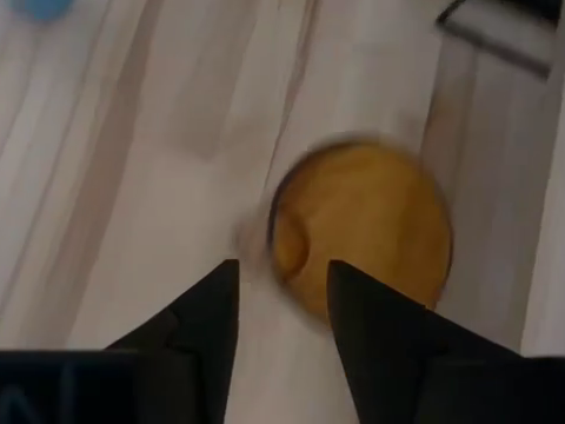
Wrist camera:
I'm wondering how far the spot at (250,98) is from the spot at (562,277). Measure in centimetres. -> about 25.7 centimetres
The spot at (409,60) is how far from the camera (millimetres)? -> about 394 millimetres
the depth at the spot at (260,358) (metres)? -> about 0.313 metres
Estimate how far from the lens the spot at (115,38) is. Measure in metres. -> about 0.309 metres
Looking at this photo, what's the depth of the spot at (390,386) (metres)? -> about 0.074 metres
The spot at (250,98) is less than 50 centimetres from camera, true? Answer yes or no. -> yes
